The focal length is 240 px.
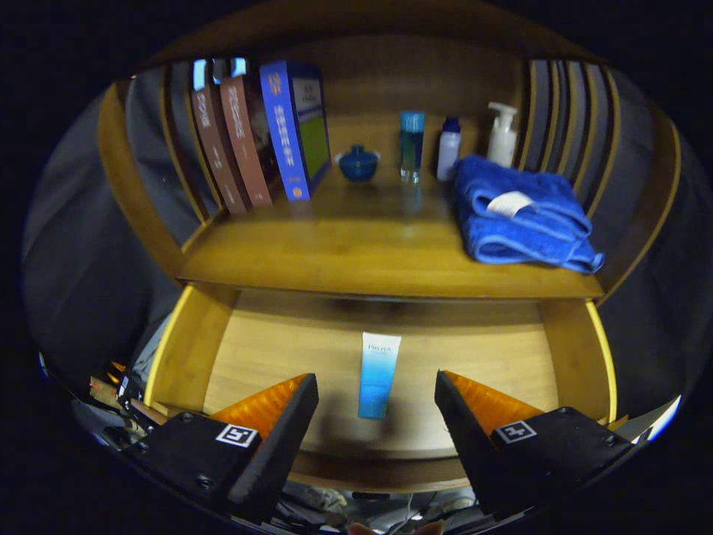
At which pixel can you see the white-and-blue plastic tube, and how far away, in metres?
[376, 376], 0.250 metres

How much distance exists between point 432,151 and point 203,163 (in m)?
0.407

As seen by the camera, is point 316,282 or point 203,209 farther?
point 203,209

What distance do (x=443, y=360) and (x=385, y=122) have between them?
0.464 m

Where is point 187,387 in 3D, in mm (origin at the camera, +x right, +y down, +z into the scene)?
(-222, 169, 216)

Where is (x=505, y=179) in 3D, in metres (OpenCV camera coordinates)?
(0.176, -0.125, 0.236)

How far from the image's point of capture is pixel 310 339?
30.3cm

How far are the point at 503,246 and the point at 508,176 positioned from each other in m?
0.117

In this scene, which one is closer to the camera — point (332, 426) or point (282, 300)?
point (332, 426)

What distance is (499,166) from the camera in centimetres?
26.6

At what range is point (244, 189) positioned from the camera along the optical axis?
0.341 m

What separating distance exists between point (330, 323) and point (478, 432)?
0.877 feet

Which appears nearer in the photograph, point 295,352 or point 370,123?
point 295,352

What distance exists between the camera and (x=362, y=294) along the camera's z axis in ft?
0.726

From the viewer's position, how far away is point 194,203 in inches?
11.23

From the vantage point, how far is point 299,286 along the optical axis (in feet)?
0.767

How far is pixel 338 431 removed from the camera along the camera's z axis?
0.215 meters

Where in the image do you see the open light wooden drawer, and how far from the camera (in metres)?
(568, 349), 0.198 metres

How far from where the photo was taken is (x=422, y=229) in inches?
11.23
